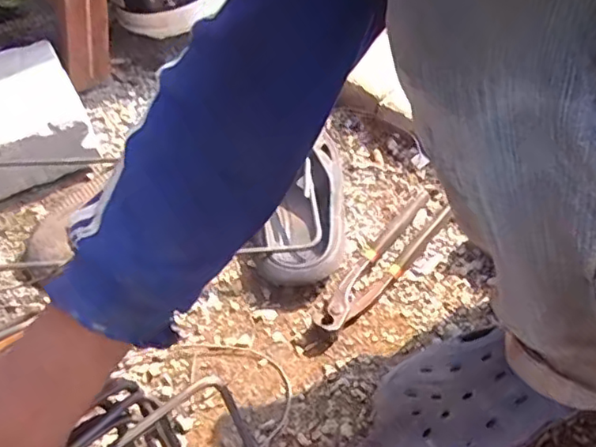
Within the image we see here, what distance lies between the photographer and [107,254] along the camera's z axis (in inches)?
12.38

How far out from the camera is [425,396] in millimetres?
453

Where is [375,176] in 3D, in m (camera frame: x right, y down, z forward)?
(0.095, -0.058, 0.730)

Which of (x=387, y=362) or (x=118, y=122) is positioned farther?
(x=118, y=122)

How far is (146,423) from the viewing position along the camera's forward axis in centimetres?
38.4

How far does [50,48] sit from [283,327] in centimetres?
47.7

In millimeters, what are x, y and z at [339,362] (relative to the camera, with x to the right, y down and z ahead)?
(38, 127, 542)

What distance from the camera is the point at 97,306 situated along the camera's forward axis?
1.005 feet

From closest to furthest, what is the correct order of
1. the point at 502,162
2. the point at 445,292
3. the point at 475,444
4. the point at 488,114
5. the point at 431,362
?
the point at 488,114
the point at 502,162
the point at 475,444
the point at 431,362
the point at 445,292

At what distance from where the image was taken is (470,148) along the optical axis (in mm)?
258

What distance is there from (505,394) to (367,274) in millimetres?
203

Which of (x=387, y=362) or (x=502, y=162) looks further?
(x=387, y=362)

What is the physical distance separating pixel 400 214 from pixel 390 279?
0.11m

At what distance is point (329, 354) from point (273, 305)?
7.7cm

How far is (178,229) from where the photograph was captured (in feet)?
1.05

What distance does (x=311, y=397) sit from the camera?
51.6 cm

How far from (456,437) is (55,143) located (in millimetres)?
504

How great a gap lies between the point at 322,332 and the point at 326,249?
86mm

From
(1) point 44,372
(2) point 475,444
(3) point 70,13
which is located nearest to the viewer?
(1) point 44,372

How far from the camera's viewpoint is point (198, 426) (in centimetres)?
49.8

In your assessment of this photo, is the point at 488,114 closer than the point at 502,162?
Yes

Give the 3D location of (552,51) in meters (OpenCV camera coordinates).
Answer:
(0.089, -0.061, 0.209)

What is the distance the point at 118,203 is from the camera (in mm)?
326
